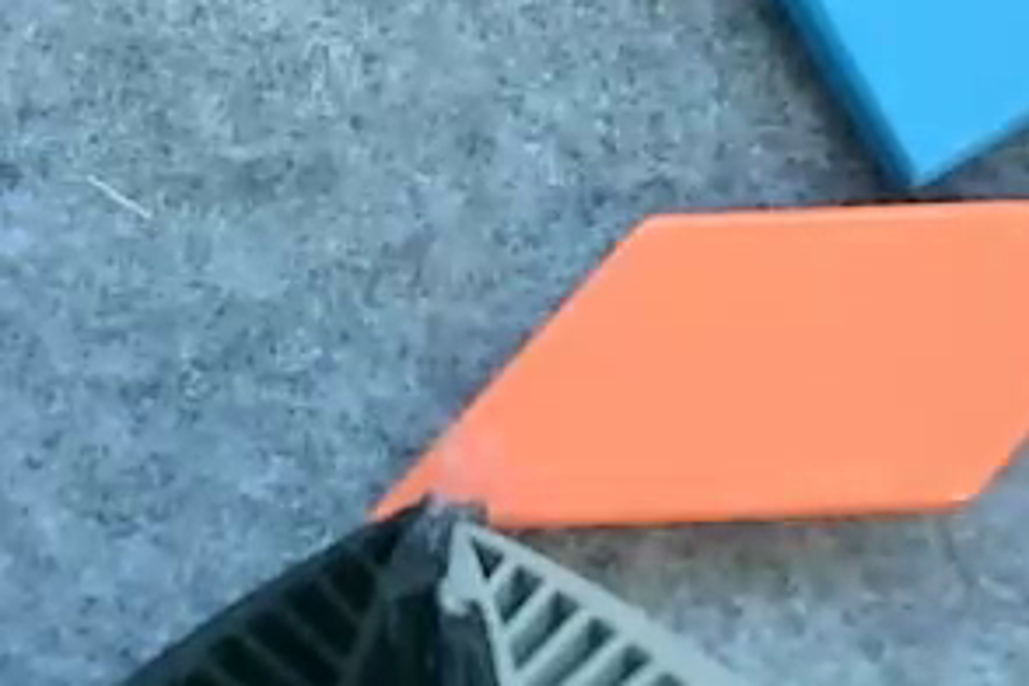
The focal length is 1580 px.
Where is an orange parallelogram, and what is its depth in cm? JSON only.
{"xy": [803, 362], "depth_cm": 12.7}
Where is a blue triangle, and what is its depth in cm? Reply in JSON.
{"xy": [960, 1], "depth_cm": 13.0}
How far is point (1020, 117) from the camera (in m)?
0.130
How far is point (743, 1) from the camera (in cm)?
14.0
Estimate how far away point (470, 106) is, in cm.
13.9
